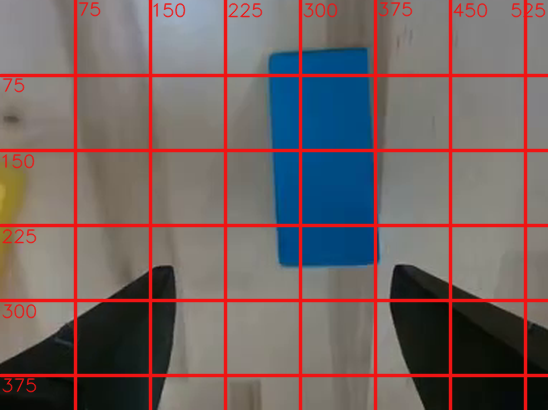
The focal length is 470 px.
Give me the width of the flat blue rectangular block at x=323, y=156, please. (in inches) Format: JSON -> {"estimate_in": 1.1}
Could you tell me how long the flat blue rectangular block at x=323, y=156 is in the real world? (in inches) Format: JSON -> {"estimate_in": 2.3}
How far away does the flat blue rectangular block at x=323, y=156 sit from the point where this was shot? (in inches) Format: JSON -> {"estimate_in": 5.0}
